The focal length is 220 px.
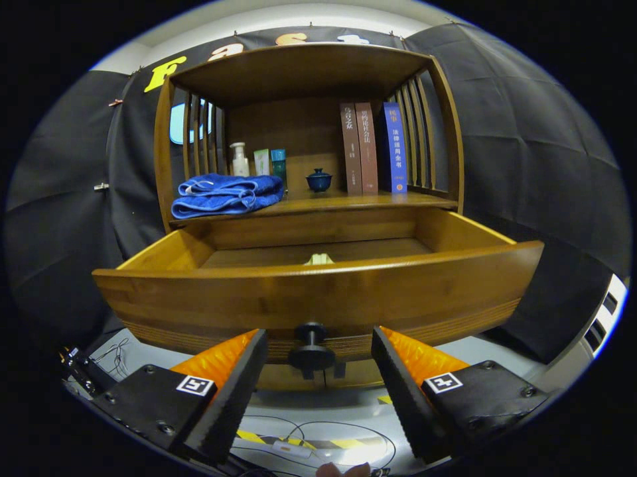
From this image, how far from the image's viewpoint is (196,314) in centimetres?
16.9

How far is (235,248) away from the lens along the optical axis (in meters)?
0.50

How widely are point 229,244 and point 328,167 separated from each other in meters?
0.39

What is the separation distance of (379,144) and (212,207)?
459mm

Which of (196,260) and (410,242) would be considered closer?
(196,260)

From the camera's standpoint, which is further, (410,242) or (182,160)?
(182,160)

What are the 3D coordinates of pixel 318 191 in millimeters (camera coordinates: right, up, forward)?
(-1, 145, 566)

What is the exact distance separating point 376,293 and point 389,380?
84 mm

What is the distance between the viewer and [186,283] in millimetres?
158

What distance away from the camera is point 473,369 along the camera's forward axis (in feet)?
0.19

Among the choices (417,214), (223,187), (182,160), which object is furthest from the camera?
(182,160)

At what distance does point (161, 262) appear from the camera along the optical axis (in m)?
0.28

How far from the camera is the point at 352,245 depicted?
1.554 ft

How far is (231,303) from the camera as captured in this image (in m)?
0.16

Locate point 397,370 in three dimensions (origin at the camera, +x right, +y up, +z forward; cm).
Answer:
(3.8, -7.2, 8.1)

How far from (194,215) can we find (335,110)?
55.2cm

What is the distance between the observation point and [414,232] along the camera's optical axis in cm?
48.7

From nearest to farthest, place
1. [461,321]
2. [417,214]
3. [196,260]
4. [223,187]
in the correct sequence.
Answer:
1. [461,321]
2. [223,187]
3. [196,260]
4. [417,214]

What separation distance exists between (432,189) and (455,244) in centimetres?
16.6

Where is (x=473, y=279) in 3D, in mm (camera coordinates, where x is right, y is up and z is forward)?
(146, -42, 163)

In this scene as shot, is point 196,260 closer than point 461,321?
No

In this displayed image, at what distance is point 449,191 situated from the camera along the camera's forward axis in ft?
1.15

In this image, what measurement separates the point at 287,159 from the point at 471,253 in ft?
1.98
